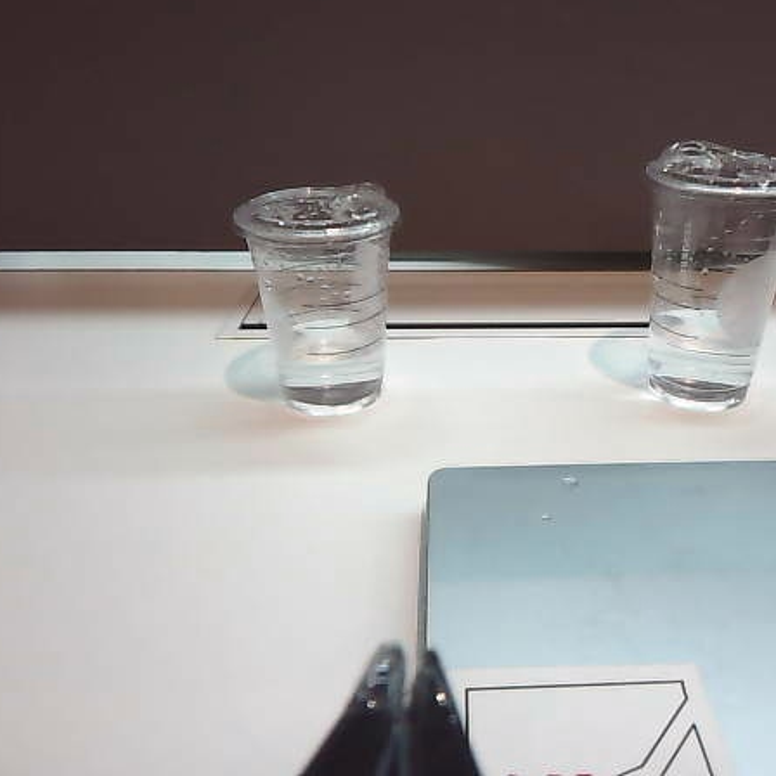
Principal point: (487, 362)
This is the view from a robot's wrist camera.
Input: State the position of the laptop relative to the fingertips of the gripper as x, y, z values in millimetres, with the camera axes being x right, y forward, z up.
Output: 107, 218, -61
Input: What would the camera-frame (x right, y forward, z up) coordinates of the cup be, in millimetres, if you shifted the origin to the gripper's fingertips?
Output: -88, 358, 74
